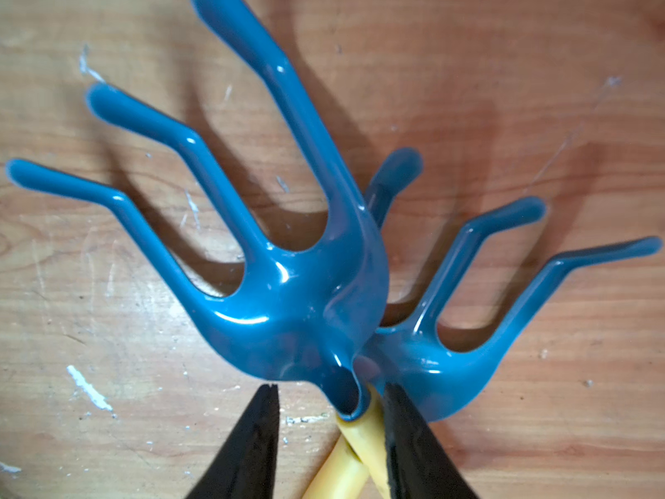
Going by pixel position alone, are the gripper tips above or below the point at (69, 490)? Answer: Above.
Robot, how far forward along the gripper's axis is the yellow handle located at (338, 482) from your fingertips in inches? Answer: 0.3 inches forward.
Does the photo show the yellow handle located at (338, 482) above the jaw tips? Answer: No.
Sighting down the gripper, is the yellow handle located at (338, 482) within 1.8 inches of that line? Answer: no
